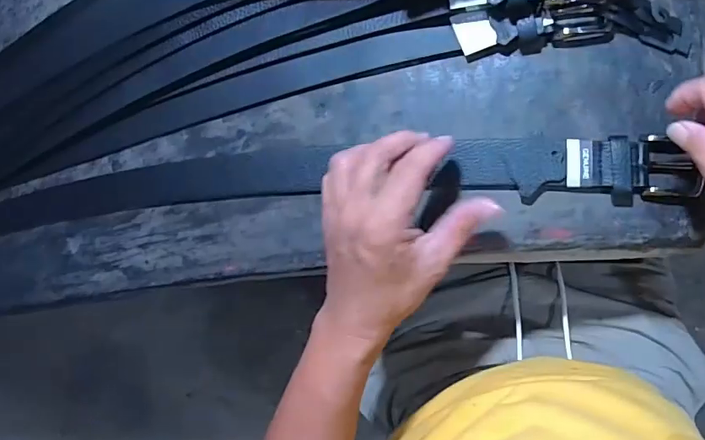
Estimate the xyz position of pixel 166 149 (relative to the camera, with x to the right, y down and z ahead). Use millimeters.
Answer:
(-167, -65, 438)

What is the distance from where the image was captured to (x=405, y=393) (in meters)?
0.519

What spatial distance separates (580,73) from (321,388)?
0.294 metres

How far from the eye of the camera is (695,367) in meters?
0.435

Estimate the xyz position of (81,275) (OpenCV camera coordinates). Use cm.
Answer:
(-27.9, 4.3, 47.3)

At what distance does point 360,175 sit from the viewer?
0.330 m

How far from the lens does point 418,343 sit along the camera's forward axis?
525mm

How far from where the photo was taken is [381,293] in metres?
0.328

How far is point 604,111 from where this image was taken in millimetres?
345

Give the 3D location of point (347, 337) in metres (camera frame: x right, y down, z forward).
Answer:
(-0.004, 0.077, 0.336)

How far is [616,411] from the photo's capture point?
0.289 meters

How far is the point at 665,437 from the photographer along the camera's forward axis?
0.251 m

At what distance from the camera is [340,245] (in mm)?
337
